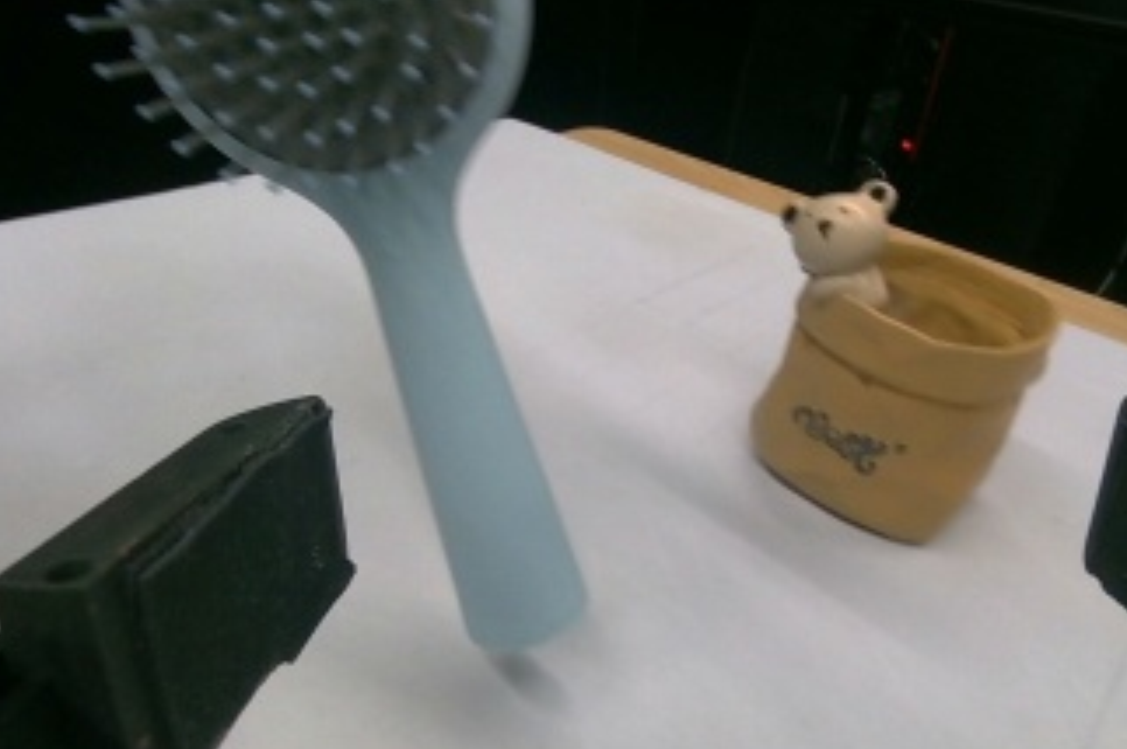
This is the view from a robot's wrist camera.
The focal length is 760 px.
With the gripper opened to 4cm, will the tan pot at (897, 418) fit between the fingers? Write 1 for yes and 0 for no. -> 0
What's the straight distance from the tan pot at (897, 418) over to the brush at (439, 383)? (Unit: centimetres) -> 14cm.
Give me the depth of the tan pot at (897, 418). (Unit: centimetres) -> 23cm.
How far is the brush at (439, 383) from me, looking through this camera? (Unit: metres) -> 0.16m.
